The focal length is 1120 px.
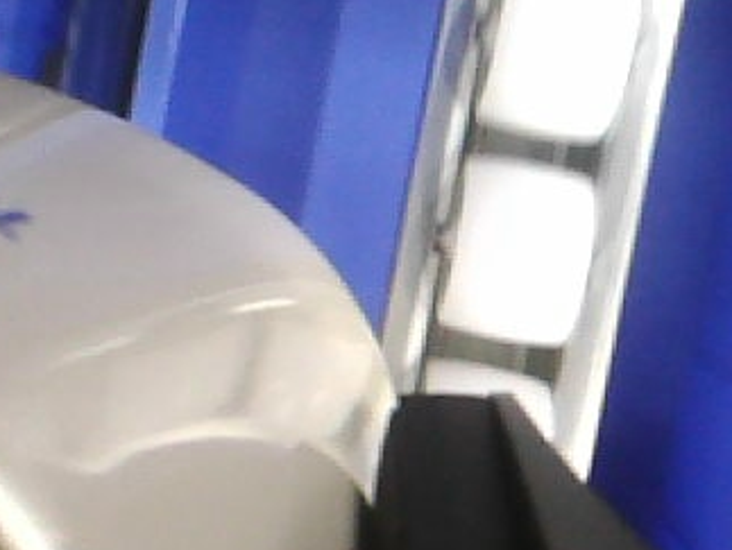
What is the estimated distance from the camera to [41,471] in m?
0.08

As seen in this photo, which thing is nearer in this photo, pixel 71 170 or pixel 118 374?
pixel 118 374

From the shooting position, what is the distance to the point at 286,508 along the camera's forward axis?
97 millimetres

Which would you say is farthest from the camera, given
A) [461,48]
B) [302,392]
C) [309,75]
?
[309,75]

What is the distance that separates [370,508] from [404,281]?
0.389ft

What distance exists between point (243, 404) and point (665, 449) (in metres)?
0.65

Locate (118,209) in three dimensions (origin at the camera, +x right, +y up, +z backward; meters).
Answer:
(-0.024, 0.006, -0.107)

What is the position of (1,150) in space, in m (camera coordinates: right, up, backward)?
(-0.034, 0.012, -0.105)

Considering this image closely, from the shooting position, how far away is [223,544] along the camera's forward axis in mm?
88

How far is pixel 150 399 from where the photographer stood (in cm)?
8.8

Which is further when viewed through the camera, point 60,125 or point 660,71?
point 660,71

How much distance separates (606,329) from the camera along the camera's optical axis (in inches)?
8.31

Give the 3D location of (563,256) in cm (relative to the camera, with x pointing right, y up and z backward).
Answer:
(3.5, 0.3, -20.2)

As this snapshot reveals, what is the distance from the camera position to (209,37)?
62.1 centimetres

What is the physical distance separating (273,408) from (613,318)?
4.91 inches

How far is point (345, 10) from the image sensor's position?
73.9 cm

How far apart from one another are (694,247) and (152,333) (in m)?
0.66

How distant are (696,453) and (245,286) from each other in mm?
591

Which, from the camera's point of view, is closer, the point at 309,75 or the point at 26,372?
the point at 26,372

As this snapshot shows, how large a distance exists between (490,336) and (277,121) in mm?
555

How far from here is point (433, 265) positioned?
20.4 cm

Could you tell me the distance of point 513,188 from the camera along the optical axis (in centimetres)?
19.8

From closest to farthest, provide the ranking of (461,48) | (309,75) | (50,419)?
(50,419) < (461,48) < (309,75)
